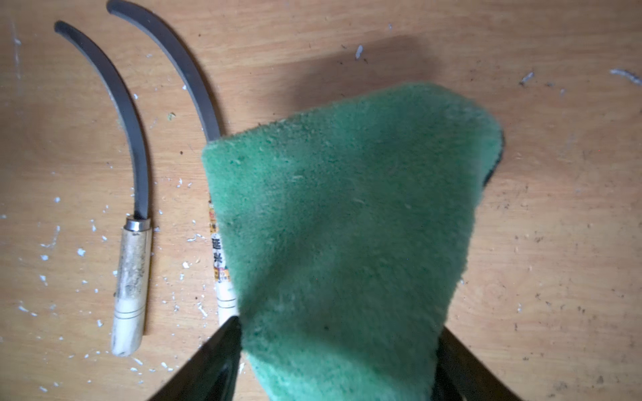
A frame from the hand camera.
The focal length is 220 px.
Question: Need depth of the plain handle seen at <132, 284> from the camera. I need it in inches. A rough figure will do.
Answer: 8 in

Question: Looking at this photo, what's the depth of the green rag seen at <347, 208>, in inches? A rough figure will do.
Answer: 4 in

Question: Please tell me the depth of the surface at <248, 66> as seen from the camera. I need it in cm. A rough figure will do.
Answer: 17 cm

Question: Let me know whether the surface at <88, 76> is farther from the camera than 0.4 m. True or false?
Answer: false

